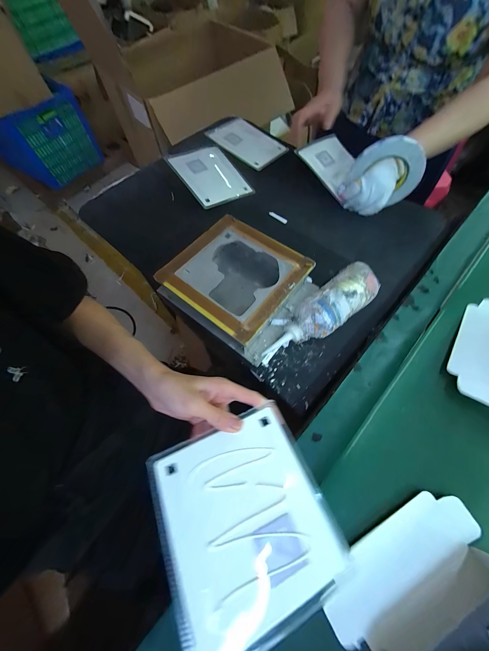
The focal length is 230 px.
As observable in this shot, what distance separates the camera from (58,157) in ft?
4.47

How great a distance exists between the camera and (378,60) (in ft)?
1.60

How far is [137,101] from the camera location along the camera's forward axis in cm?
64.8

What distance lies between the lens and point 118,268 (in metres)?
1.37

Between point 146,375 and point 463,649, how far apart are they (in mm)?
397

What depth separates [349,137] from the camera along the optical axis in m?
0.61

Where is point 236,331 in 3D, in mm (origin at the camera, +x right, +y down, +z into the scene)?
(-12, 10, 355)

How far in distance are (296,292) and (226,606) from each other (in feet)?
1.35

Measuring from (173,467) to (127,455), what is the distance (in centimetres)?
19.7

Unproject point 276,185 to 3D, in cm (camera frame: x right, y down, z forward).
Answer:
(7.8, -34.0, 55.8)

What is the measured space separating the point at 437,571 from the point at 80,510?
0.48 m

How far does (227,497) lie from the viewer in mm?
235

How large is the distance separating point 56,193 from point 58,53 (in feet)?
2.34

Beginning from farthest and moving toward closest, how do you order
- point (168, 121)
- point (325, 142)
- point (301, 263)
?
point (168, 121)
point (325, 142)
point (301, 263)

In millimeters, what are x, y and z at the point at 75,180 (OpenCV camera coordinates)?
(-1113, -959, 1519)

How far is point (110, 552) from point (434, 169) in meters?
1.09

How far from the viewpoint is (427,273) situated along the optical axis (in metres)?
0.42

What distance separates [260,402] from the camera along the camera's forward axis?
0.28 metres

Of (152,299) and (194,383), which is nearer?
(194,383)

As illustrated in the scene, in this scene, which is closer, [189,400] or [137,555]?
[189,400]

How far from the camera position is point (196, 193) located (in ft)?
1.69

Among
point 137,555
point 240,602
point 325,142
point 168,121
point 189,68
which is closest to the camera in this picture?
point 240,602

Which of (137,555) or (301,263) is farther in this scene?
(137,555)
